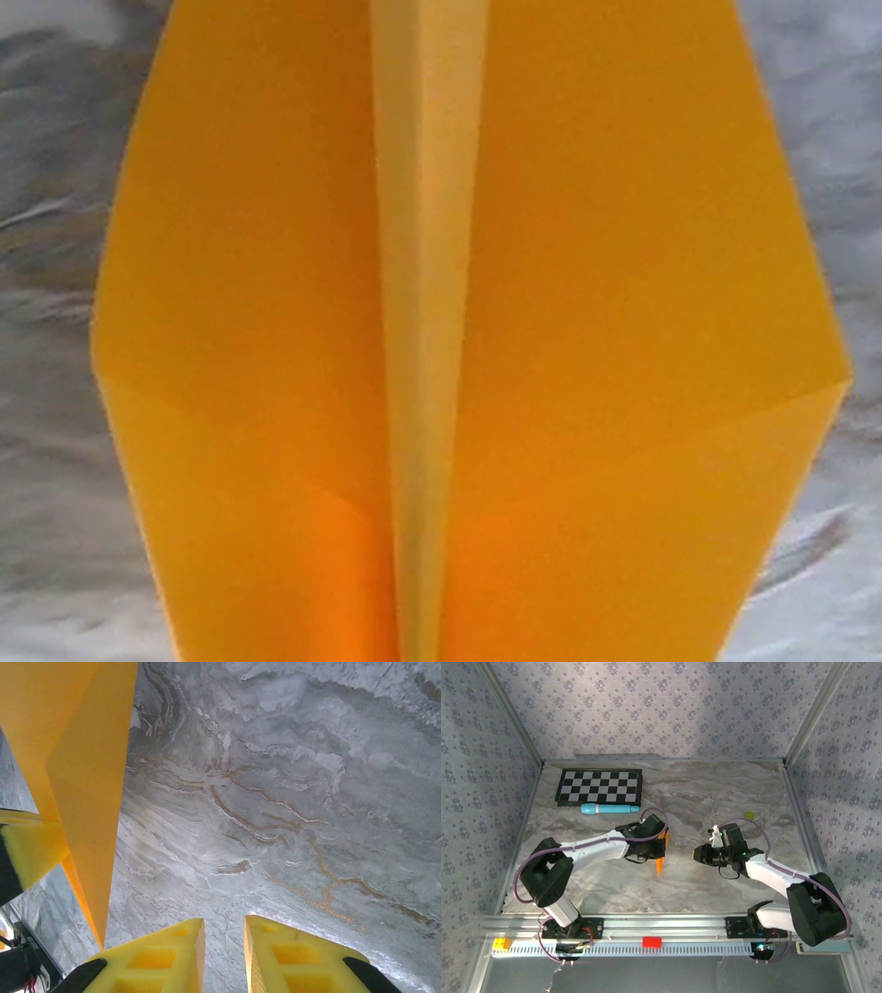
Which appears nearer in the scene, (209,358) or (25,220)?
(209,358)

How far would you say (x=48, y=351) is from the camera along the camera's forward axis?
12.3cm

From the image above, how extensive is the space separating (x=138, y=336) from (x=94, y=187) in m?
0.038

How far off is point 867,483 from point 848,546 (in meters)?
0.012

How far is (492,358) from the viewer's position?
0.309 feet

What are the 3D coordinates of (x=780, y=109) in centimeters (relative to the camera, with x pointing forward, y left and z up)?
(16.1, -5.4, 3.5)

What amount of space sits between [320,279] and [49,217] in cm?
4.8

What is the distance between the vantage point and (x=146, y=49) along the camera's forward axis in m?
0.127

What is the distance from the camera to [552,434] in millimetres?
95

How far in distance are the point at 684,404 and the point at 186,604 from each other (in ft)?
0.186

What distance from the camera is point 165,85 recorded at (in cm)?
9.8

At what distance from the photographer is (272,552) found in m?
0.096

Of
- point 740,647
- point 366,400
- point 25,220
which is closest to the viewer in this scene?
point 366,400

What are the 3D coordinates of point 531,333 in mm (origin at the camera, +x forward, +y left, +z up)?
(95, -9, 0)

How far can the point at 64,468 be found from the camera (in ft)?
0.409

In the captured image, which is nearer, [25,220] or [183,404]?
[183,404]

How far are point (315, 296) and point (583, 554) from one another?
0.123 feet

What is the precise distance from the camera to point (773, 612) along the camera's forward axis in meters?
0.166

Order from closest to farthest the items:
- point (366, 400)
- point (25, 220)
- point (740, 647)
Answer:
point (366, 400) < point (25, 220) < point (740, 647)

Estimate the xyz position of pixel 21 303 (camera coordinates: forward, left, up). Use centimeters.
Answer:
(12.2, 5.4, 0.3)

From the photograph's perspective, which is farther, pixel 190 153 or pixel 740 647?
pixel 740 647

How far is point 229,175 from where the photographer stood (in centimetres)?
9.6

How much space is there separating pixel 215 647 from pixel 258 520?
0.060 feet
